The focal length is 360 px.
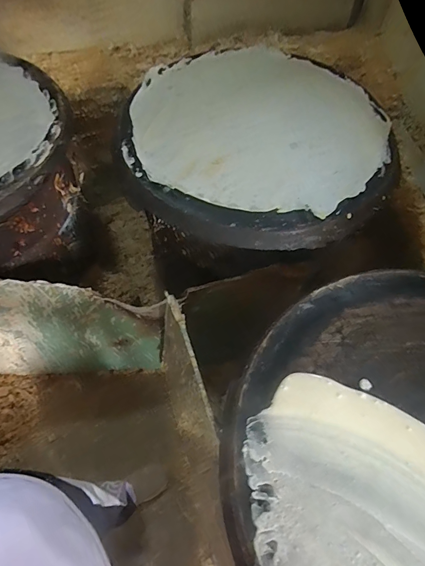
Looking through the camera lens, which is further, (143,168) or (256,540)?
(143,168)

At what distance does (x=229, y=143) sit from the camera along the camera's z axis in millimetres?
759

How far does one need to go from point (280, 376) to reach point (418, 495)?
226mm

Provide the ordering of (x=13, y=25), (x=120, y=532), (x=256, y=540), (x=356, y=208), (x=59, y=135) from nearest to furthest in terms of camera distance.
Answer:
1. (x=256, y=540)
2. (x=356, y=208)
3. (x=59, y=135)
4. (x=120, y=532)
5. (x=13, y=25)

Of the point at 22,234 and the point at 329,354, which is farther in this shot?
the point at 22,234

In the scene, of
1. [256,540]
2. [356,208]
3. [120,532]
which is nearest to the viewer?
[256,540]

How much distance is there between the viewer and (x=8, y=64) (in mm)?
918

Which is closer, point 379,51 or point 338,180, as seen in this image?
point 338,180

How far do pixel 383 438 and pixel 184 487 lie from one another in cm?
79.8

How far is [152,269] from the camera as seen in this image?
1333 millimetres

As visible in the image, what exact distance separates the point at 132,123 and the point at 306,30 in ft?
2.251

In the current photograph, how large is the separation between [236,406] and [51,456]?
2.947 ft

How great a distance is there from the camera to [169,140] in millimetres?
779

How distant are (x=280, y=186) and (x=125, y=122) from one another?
39.3 cm

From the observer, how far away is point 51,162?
31.33 inches

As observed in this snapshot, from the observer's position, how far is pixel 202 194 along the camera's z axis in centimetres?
71.3

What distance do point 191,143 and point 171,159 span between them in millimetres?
54

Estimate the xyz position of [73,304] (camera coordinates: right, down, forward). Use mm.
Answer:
(-342, 53, 885)

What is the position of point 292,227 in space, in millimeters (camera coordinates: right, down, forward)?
(153, -106, 695)

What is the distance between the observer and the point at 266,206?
28.13 inches

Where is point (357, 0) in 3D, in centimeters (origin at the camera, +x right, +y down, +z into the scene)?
(45.0, -88.1, 115.6)

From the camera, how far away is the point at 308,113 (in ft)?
2.620

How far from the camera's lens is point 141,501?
105.8 cm
